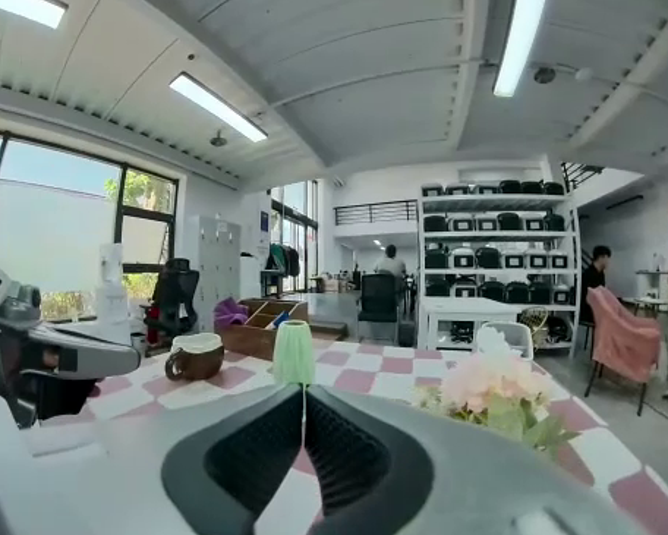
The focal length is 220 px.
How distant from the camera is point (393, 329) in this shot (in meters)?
2.995

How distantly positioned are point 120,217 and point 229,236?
1655 millimetres

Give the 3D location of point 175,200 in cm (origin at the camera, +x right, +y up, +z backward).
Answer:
(-257.6, 114.3, -301.6)

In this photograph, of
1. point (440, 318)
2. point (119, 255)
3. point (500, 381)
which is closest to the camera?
point (500, 381)

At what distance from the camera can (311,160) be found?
347.6cm

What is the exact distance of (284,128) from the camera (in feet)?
7.607

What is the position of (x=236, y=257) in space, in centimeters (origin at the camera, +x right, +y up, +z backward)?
(-160.7, 17.9, -343.7)

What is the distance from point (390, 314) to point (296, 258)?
291.7cm

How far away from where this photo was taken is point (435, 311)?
4.384ft

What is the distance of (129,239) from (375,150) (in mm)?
3866

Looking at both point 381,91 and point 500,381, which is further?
point 381,91

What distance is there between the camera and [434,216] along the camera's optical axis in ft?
8.225

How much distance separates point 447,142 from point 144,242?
15.248ft

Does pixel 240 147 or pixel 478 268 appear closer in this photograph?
pixel 478 268

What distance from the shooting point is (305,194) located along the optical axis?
556.8 cm

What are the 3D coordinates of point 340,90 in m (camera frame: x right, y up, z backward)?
(0.112, 1.846, -1.977)

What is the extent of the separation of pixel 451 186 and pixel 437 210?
34.0 centimetres

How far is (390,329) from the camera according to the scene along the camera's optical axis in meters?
3.015

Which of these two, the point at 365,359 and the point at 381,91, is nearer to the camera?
the point at 365,359

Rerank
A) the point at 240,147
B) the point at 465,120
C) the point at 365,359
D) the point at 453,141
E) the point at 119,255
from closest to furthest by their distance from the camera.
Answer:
the point at 365,359 → the point at 119,255 → the point at 465,120 → the point at 453,141 → the point at 240,147

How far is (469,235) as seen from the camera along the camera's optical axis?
92.85 inches

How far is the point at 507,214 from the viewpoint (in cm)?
227.1

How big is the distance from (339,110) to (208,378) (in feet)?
9.350
